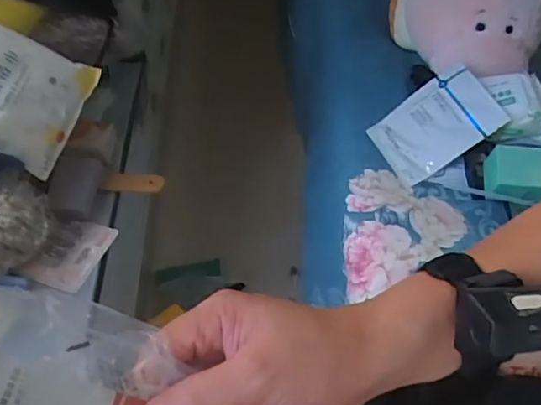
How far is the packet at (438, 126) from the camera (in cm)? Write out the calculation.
Edges: (386, 161), (486, 89)
Real span ≈ 16.3 cm
Apparent span = sqrt((486 - 386)^2 + (161 - 89)^2) = 123 px
Focal length ≈ 570 px
Depth = focal length * real span / apparent span = 570 * 16.3 / 123 = 75.5 cm
